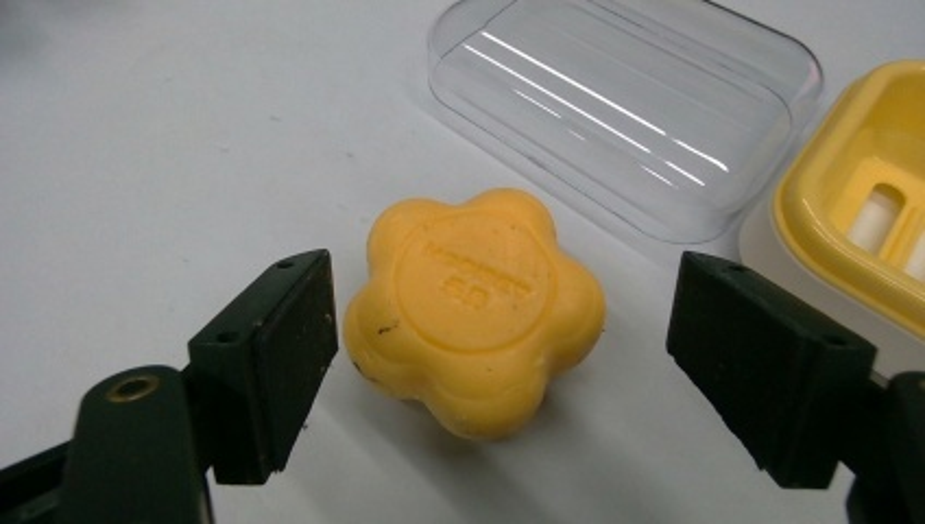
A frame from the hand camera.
[request] I'd like the distance from the camera to the flower-shaped yellow soap bar. (Unit: millimeters) Digits only.
[reply] 109
[request] What does the flower-shaped yellow soap bar measure across in millimeters? Digits only.
[reply] 60
